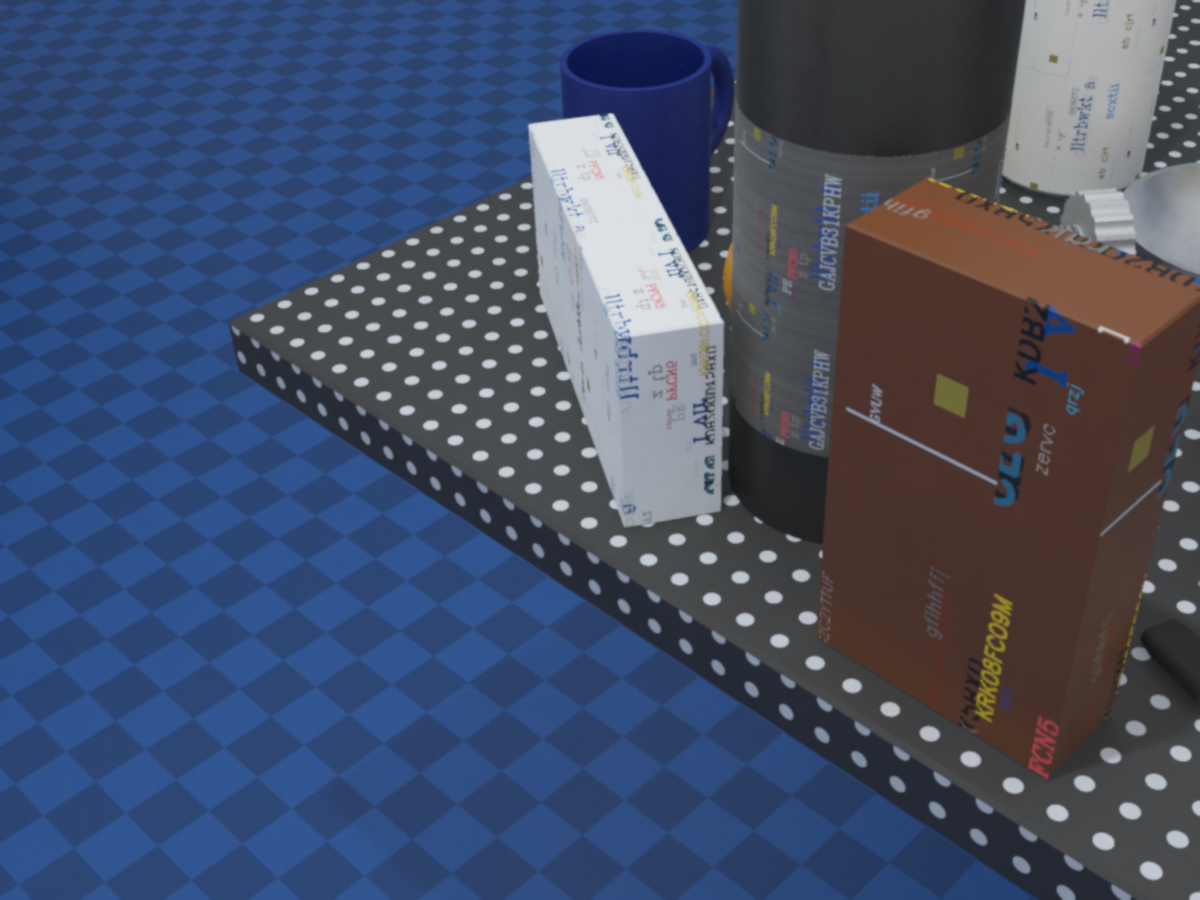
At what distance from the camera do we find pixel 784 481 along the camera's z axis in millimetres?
544

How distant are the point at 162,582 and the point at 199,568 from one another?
3.9 cm

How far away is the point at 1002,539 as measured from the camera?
430 millimetres

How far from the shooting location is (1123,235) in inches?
25.31

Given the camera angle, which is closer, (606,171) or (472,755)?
(606,171)

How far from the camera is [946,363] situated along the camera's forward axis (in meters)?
0.415

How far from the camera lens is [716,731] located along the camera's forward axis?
135.0cm

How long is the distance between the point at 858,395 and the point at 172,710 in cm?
108.7

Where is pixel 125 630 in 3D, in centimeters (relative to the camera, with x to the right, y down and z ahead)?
(-46.1, 17.5, 148.0)

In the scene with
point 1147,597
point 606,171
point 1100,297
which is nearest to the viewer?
point 1100,297

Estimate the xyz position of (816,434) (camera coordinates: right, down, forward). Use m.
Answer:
(0.074, -0.005, 0.524)

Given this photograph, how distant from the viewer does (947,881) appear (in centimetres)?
121.6

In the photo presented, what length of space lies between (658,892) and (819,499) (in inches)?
29.78

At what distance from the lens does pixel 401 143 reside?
90.68 inches

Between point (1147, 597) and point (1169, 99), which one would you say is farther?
point (1169, 99)

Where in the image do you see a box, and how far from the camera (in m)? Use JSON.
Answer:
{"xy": [999, 461], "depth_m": 0.417}

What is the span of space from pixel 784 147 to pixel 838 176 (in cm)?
1.9

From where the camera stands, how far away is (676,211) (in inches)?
27.69
